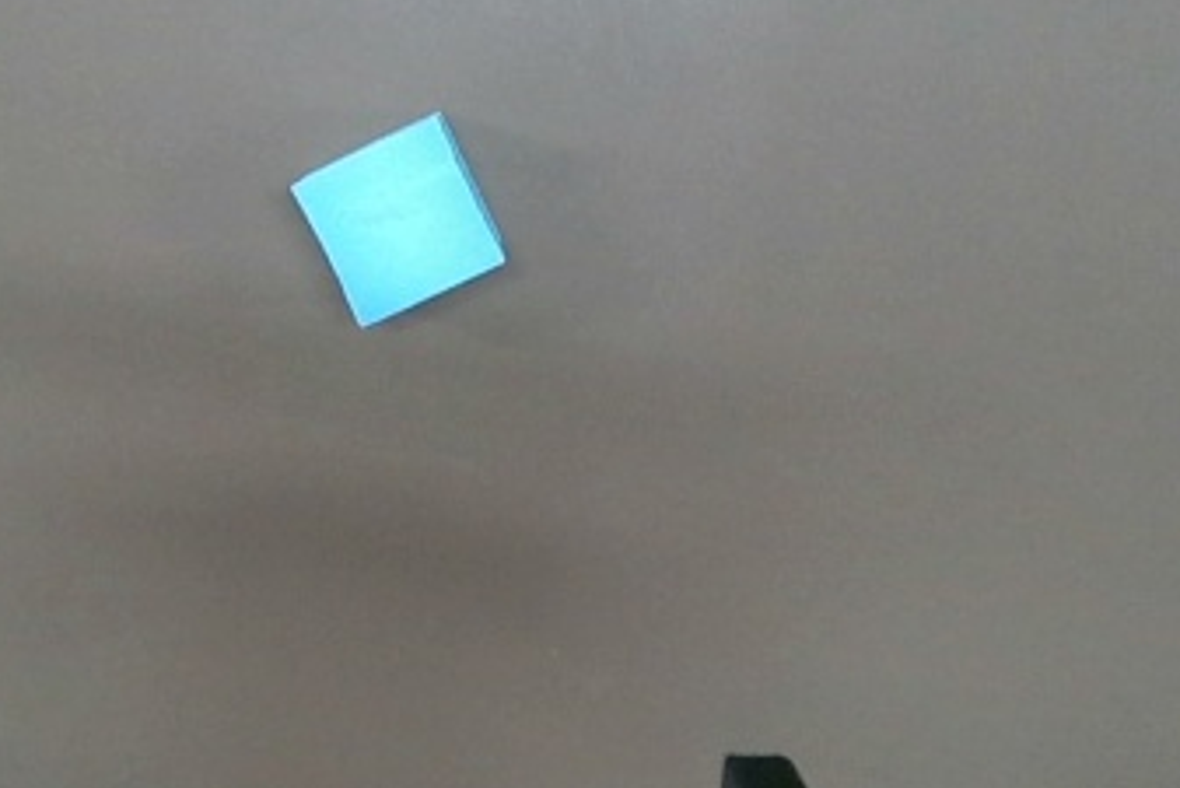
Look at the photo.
The width across the blue block works out to 6.0cm.
